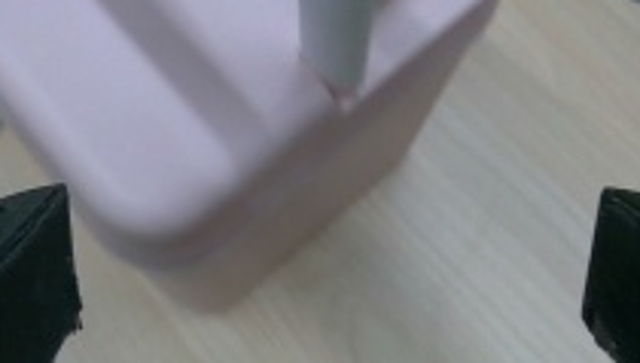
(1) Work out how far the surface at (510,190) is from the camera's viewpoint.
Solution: about 0.337 meters
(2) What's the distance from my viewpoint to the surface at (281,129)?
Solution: about 0.173 meters
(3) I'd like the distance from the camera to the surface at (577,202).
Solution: about 0.337 meters
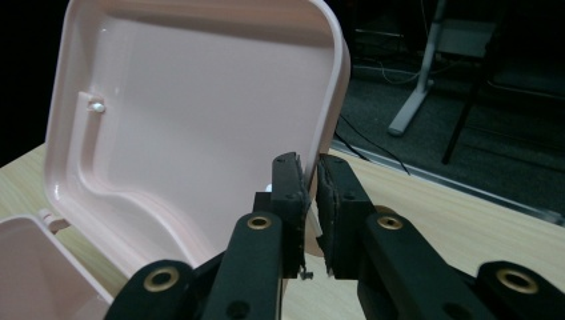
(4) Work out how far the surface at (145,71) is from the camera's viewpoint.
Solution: about 0.220 meters
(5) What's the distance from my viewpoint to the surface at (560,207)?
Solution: about 0.992 meters
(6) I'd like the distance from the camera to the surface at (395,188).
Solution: about 0.348 meters
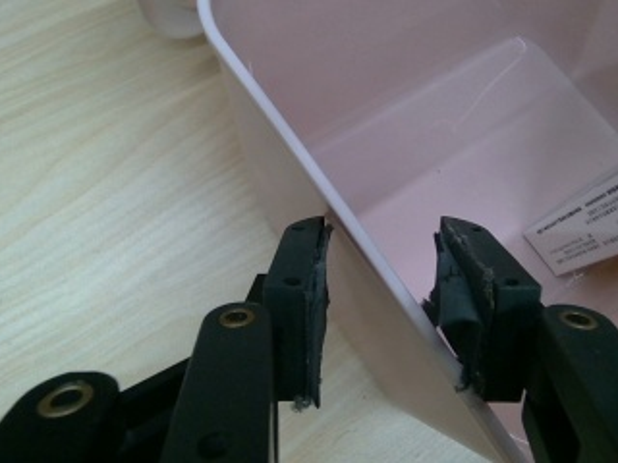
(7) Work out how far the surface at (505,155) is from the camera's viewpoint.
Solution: about 0.235 meters
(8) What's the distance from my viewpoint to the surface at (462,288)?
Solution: about 0.084 meters
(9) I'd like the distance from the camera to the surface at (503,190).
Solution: about 0.229 meters
